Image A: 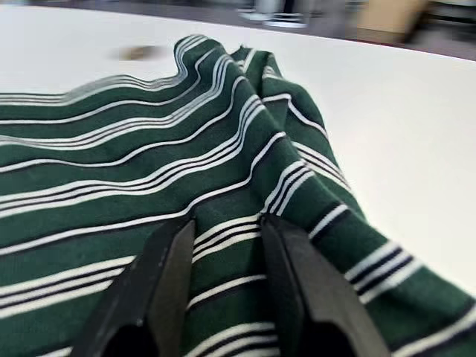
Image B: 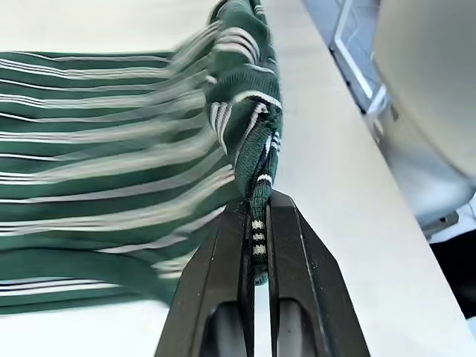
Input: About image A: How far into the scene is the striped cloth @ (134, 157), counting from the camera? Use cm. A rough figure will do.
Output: 12 cm
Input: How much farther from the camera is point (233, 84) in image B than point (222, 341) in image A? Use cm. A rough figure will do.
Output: 3 cm
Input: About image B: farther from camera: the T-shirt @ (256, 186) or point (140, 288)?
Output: Point (140, 288)
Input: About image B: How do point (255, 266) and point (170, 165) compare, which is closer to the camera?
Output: Point (255, 266)
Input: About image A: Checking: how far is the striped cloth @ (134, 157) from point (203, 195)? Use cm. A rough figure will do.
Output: 5 cm
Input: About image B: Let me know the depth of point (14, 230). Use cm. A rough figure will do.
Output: 16 cm
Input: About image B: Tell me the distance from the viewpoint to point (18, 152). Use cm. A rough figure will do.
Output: 19 cm
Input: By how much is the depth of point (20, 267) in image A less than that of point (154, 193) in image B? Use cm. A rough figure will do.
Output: 10 cm
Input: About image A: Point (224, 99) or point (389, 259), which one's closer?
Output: Point (389, 259)
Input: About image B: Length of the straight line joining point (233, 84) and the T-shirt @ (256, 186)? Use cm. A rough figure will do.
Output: 5 cm
